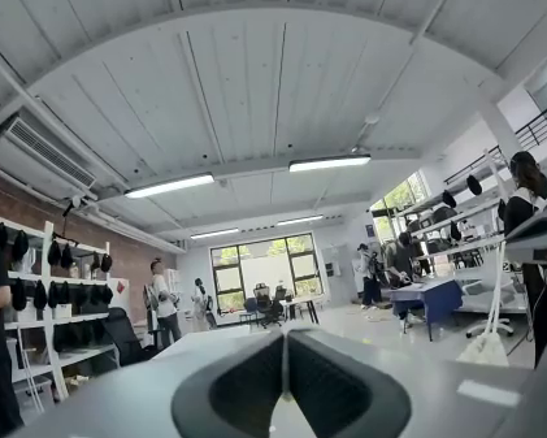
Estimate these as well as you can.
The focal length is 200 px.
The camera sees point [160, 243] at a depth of 437 centimetres.
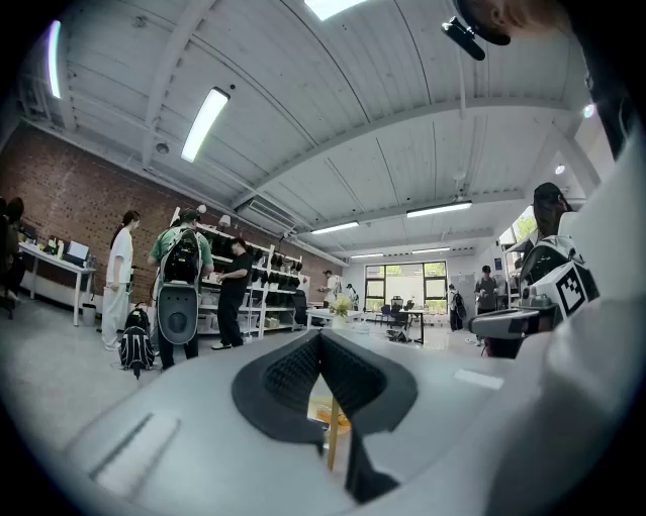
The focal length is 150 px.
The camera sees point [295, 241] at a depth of 455 centimetres.
